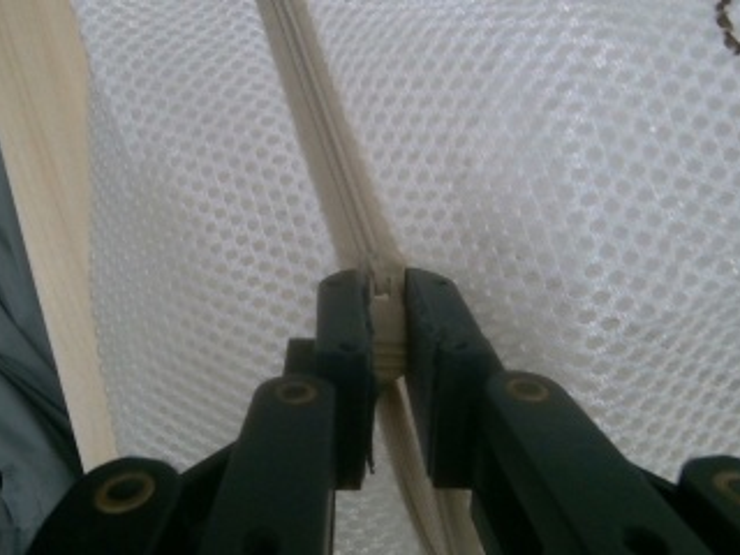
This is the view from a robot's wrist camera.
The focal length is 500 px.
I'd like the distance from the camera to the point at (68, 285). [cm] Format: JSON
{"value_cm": 15.4}
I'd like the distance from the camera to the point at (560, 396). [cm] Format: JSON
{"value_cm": 6.9}
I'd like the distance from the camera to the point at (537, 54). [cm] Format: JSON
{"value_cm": 13.9}
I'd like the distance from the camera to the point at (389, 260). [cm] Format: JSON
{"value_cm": 11.6}
